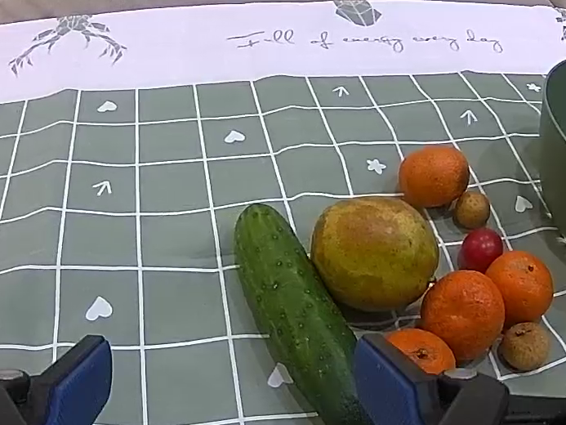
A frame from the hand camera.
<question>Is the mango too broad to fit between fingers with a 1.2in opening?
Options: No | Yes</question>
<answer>Yes</answer>
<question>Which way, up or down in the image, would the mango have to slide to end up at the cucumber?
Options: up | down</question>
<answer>down</answer>
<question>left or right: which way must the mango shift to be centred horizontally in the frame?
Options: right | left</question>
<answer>left</answer>
